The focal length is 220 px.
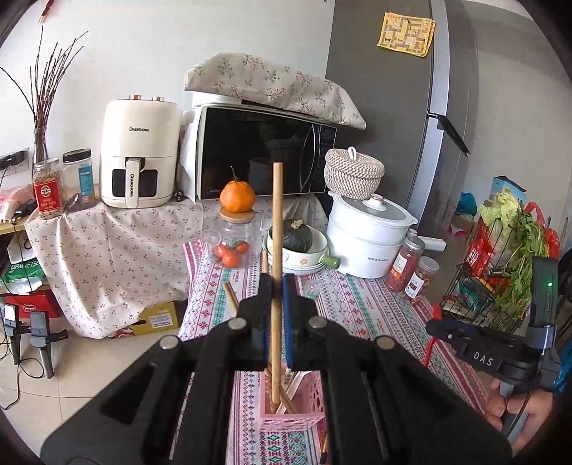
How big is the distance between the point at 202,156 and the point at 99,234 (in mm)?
348

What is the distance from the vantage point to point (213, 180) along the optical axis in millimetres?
538

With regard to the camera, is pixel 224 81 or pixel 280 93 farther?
pixel 280 93

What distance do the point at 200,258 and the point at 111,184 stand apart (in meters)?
0.327

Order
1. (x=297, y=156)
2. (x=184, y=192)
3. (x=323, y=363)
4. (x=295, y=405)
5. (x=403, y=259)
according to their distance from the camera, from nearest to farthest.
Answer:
(x=323, y=363) → (x=295, y=405) → (x=403, y=259) → (x=184, y=192) → (x=297, y=156)

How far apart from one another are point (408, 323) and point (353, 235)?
0.831 feet

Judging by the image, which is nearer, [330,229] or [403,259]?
[403,259]

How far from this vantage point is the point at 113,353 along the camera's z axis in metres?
0.461

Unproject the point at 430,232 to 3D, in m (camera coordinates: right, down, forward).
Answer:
(0.699, 0.035, 0.819)

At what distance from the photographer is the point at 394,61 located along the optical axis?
567mm

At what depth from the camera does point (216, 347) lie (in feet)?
0.215

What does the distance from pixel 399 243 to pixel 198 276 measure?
0.488 m

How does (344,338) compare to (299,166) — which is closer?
(344,338)

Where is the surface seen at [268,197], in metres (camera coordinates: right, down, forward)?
(-0.026, -0.088, 0.710)

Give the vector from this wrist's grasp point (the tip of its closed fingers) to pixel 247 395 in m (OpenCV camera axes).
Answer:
(-0.041, 0.208, 0.112)

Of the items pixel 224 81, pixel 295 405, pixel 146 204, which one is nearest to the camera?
pixel 295 405

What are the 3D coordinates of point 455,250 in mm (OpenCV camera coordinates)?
(1779, 257, 1633)

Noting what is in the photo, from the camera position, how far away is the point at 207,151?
49.2cm

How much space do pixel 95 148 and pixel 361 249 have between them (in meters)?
0.871

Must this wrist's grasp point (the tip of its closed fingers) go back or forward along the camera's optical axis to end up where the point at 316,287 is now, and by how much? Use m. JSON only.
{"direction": "forward", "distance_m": 0.359}

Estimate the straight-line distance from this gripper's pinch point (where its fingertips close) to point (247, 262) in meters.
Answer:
0.415

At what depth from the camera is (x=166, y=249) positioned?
1.899 feet

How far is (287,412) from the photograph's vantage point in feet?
0.643

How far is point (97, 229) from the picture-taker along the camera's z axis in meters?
0.436

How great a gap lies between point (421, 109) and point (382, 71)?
0.760 ft

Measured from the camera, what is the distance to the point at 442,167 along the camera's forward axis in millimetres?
603

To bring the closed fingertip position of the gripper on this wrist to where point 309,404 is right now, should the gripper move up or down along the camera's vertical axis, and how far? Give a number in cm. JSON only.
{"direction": "down", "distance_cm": 19.5}
